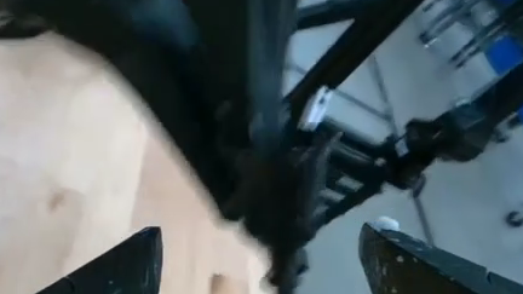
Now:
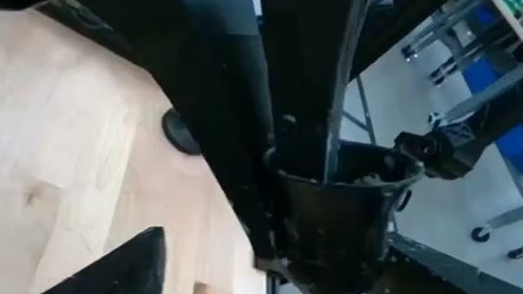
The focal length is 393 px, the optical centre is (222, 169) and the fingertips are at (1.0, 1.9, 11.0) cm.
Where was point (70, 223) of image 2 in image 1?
[92, 225]
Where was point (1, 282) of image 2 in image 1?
[34, 279]
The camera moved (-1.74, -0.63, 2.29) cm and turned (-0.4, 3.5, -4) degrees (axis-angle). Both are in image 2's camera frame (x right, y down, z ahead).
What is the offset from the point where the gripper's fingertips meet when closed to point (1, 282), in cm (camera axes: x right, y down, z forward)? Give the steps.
Same point in image 1: (34, 279)
Lens distortion: small
Corrected for the turn = (34, 279) rotated by (0.4, -3.5, 4) degrees = (-3, 265)
Disparity in y = 265 - 282 = -17 px
Pixels from centre = 265 - 169 = 96 px
Depth = (focal length * move down - pixels from centre * move ahead) / disparity = (393 * (-0.63) - 96 * 2.29) / (-17) = (-247.59 - 219.84) / (-17) = -467.43 / (-17) = 27.5 cm
Right of the camera: about -15.6 cm
Down from the camera: about 8.0 cm
Offset = (right, down, depth) - fingertips = (-15.6, 8.0, 27.5) - (1.0, 1.9, 11.0) = (-16.6, 6.1, 16.5) cm
Between the fingers? no
